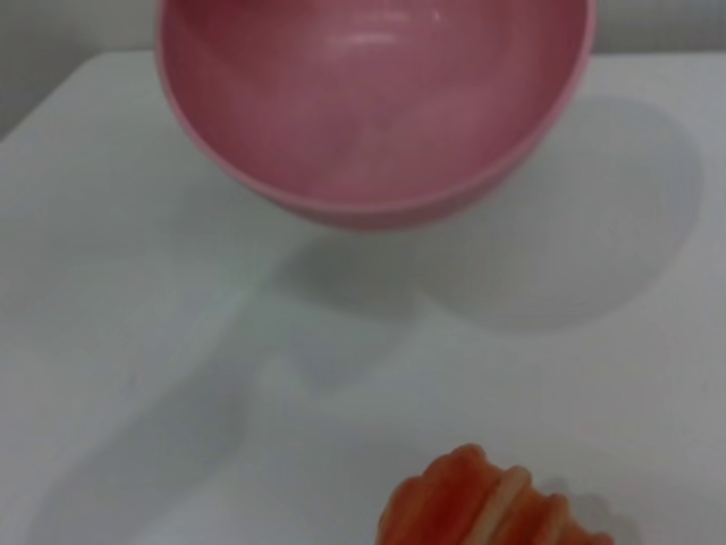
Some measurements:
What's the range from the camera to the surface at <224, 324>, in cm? 38.4 centimeters.
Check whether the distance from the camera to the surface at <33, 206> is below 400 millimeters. No.
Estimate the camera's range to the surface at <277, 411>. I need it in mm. 341 millimeters.
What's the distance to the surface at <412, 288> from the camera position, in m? 0.362 meters.
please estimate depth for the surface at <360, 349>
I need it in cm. 35.0 centimeters.
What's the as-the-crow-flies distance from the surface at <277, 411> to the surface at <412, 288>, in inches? 3.7 inches.
